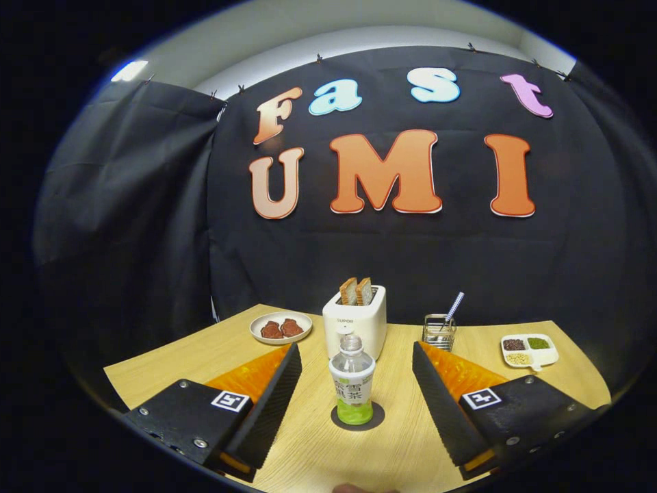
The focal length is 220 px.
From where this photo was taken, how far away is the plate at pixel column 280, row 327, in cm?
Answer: It's roughly 58.1cm from the lens.
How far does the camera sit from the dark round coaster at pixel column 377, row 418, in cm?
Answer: 23.5cm.
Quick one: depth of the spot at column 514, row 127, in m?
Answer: That's 0.402m.
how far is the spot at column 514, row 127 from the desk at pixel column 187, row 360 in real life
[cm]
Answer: Approximately 116.0cm.
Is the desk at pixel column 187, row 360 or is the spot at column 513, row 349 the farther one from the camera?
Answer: The desk at pixel column 187, row 360, by depth.
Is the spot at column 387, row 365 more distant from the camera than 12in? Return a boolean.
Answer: True
